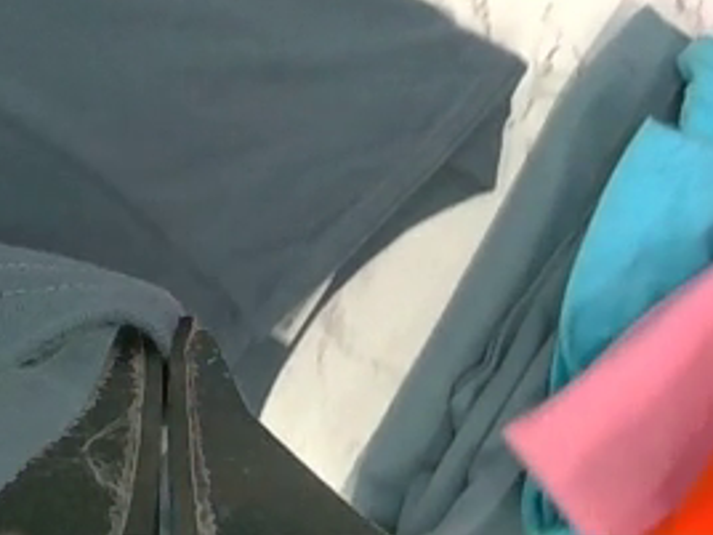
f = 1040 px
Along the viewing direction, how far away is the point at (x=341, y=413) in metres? 0.349
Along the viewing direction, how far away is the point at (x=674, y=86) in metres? 0.370
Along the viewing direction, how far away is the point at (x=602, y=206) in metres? 0.346
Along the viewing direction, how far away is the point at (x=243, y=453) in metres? 0.098
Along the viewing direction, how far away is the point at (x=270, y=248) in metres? 0.330
